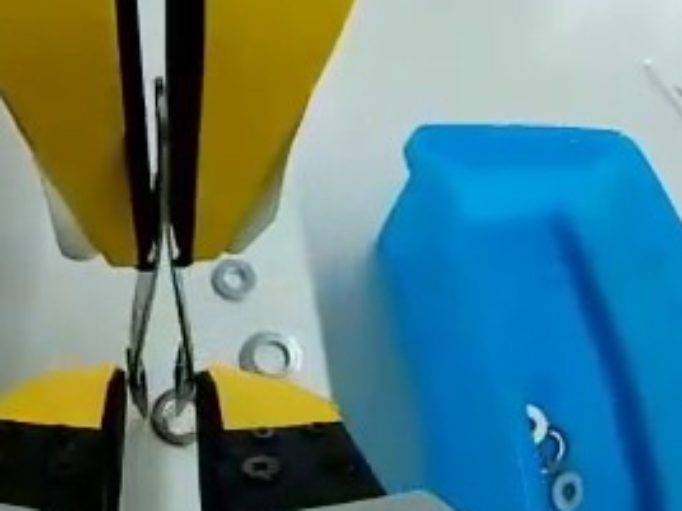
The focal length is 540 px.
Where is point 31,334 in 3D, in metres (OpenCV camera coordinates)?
(-0.093, 0.029, 0.148)

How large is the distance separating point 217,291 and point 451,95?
171 mm

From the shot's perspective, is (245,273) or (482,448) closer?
(482,448)

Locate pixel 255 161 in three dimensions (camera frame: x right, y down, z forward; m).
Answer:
(-0.010, -0.012, 0.065)

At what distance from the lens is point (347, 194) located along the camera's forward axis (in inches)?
8.61

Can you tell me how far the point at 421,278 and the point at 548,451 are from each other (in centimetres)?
8.5

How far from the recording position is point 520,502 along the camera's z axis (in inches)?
4.81

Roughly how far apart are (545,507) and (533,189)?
0.124 metres

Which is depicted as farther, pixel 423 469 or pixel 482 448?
pixel 423 469

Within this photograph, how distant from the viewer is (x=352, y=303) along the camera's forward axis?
0.192 metres

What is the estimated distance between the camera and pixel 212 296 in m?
0.176

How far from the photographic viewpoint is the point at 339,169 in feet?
0.739

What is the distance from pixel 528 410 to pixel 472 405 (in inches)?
2.06

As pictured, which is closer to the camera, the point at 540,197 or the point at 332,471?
the point at 332,471

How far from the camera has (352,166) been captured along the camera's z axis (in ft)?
0.749

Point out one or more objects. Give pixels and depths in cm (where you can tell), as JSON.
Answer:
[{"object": "washer", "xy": [176, 418]}, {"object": "container", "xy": [573, 319], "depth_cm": 21.6}]

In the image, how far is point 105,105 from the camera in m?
0.054

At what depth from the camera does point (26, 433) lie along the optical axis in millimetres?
73
